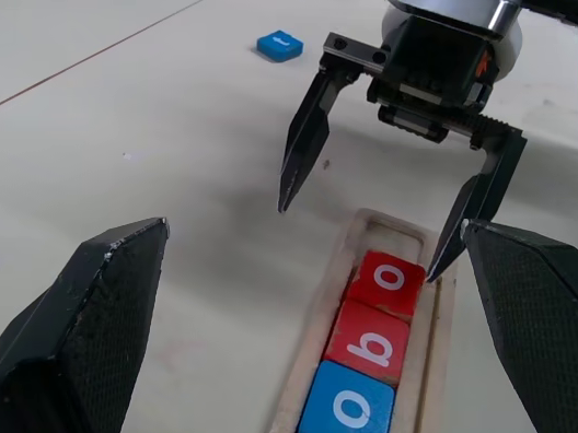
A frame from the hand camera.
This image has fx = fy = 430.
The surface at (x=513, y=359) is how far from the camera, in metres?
Roughly 0.084 m from the viewpoint.
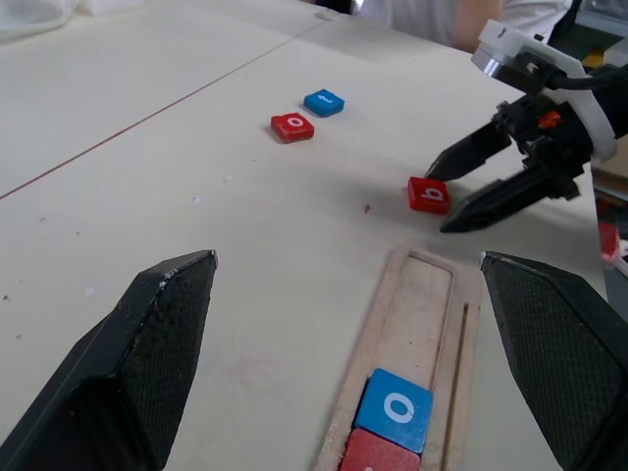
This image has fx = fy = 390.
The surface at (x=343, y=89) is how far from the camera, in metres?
Roughly 0.415 m from the viewpoint.
